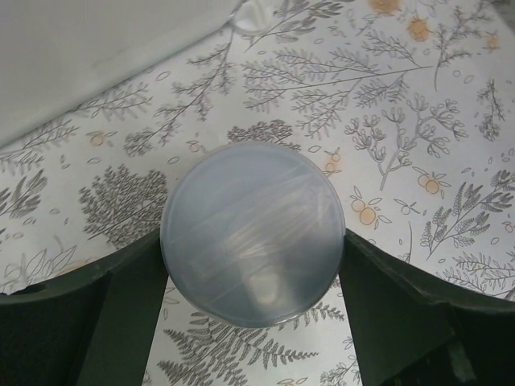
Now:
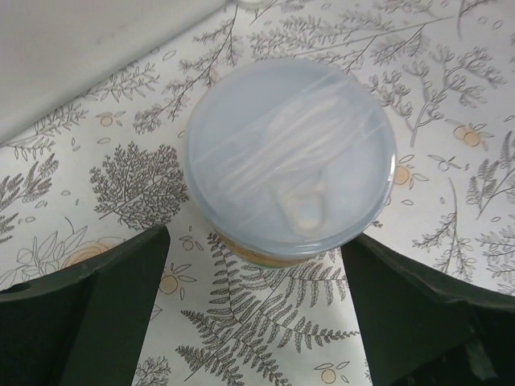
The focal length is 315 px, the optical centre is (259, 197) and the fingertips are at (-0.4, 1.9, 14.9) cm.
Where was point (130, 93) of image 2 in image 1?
[122, 113]
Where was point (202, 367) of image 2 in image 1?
[180, 380]
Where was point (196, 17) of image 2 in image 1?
[192, 39]
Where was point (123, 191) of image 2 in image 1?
[112, 214]
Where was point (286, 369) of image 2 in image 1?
[253, 383]
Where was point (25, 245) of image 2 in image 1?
[13, 261]
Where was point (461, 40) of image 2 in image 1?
[436, 91]
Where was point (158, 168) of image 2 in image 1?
[148, 193]
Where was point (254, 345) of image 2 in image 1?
[227, 362]
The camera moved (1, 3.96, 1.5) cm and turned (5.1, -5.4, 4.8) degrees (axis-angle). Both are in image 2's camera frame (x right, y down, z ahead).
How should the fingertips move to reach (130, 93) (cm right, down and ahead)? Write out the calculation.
Match in image 1: (122, 113)
Lens distortion: small
Without the rotation = (122, 113) rotated by (-5.1, 5.4, -4.8) degrees = (153, 155)
Parallax in y = 155 - 93 = 62 px
Pixels from centre = 155 - 197 = -42 px
Depth = (focal length × move down - pixels from centre × move ahead) / parallax = (315 × 3.96 - (-42) × 1.5) / 62 = (1247.4 - (-63)) / 62 = 1310.4 / 62 = 21.1 cm
Right of the camera = (x - centre x) × depth / focal length = (130 - 259) × 21.1 / 315 = -8.6 cm
Down from the camera = (y - centre y) × depth / focal length = (93 - 197) × 21.1 / 315 = -7.0 cm
From the fingertips = (right, down, depth) - fingertips = (-8.6, -7.0, 21.1) - (-0.4, 1.9, 14.9) = (-8.2, -8.9, 6.2) cm
Between the fingers? no
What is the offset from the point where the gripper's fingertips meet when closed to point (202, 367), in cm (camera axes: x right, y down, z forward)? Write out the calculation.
Match in image 1: (180, 380)
Lens distortion: small
Without the rotation = (180, 380) rotated by (-5.1, 5.4, -4.8) degrees = (225, 421)
Parallax in y = 421 - 367 = 54 px
Pixels from centre = 421 - 197 = 224 px
Depth = (focal length × move down - pixels from centre × move ahead) / parallax = (315 × 3.96 - 224 × 1.5) / 54 = (1247.4 - 336) / 54 = 911.4 / 54 = 16.9 cm
Right of the camera = (x - centre x) × depth / focal length = (202 - 259) × 16.9 / 315 = -3.1 cm
Down from the camera = (y - centre y) × depth / focal length = (367 - 197) × 16.9 / 315 = 9.1 cm
From the fingertips = (right, down, depth) - fingertips = (-3.1, 9.1, 16.9) - (-0.4, 1.9, 14.9) = (-2.7, 7.2, 2.0) cm
Between the fingers? no
